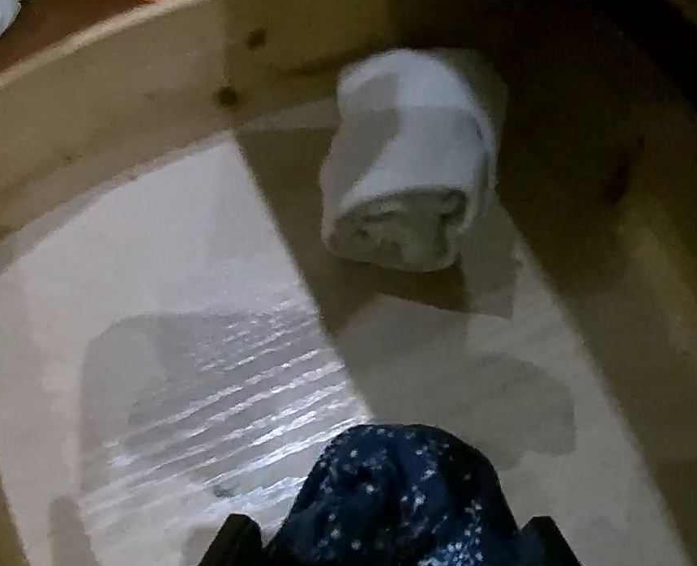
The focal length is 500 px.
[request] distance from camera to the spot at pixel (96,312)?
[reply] around 17.0 cm
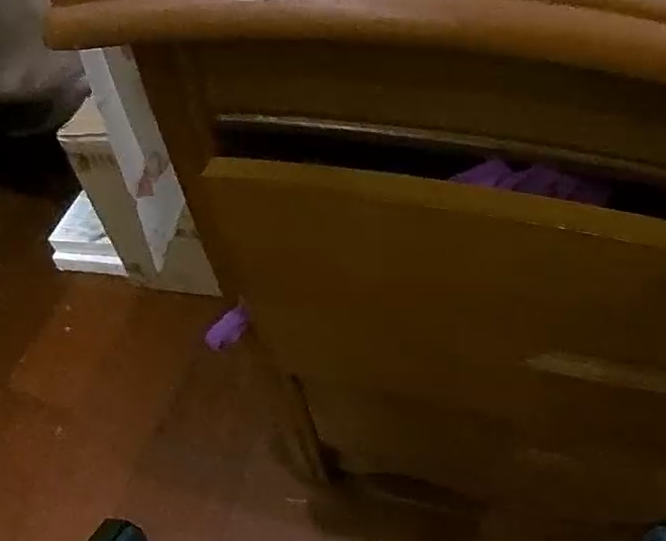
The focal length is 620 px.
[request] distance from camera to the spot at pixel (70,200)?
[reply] around 94.0 cm
